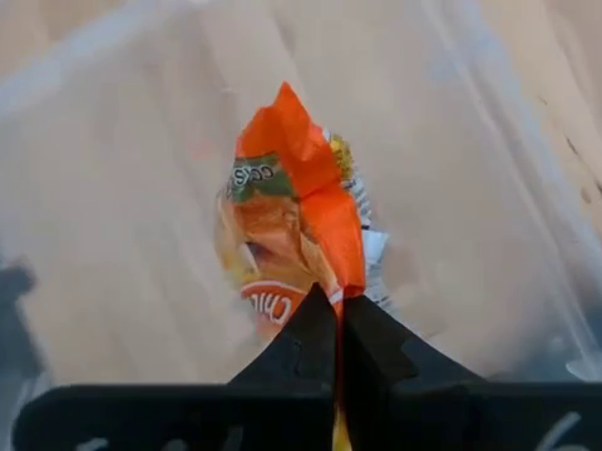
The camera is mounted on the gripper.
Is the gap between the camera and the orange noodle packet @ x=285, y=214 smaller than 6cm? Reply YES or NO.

NO

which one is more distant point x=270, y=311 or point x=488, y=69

point x=488, y=69

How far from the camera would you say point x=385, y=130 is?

about 23.6cm

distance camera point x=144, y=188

about 25.7cm

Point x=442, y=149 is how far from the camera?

about 23.2cm

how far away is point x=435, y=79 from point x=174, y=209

about 17.3cm

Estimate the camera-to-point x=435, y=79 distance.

about 23.2cm

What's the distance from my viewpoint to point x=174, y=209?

about 25.4cm

